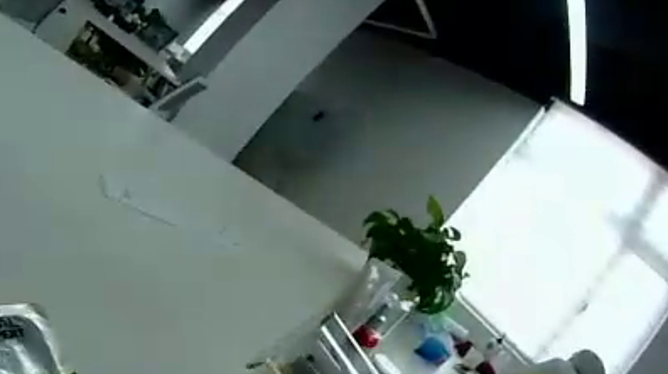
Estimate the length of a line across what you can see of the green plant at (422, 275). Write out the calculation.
Actual size ≈ 32.8 cm
Opposite edges: (407, 216), (432, 314)
Apparent size = √((432 - 407)² + (314 - 216)²) = 101 px
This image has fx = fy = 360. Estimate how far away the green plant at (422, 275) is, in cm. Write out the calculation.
Depth = focal length · actual size / apparent size = 360 · 32.8 / 101 = 116.9 cm
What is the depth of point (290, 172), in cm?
348.8
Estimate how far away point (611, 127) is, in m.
2.302
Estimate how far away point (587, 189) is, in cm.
230.5
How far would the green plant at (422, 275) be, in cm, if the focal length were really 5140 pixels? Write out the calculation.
Depth = focal length · actual size / apparent size = 5140 · 32.8 / 101 = 1669.2 cm
